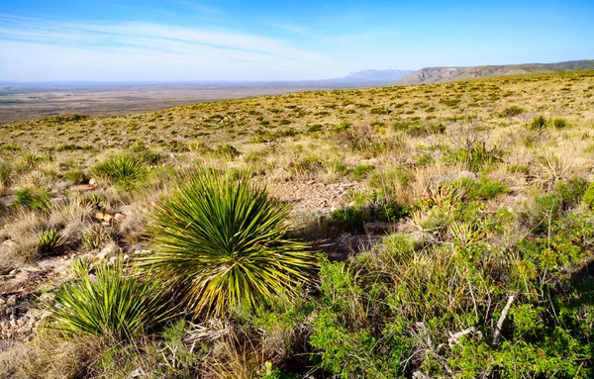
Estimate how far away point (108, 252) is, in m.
4.428
